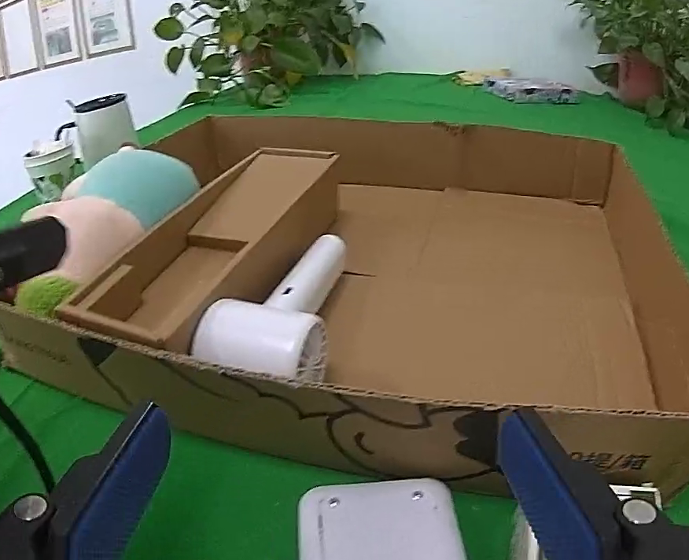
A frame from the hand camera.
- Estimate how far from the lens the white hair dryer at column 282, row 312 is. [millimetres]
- The white hair dryer at column 282, row 312 sits about 248 millimetres away.
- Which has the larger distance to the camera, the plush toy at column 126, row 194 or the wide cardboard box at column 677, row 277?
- The plush toy is further away.
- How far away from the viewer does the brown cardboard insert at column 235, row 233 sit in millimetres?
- It's 345 millimetres away.
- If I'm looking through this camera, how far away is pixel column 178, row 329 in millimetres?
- I'd say 226 millimetres.
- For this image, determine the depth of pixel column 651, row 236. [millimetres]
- Maybe 294 millimetres.
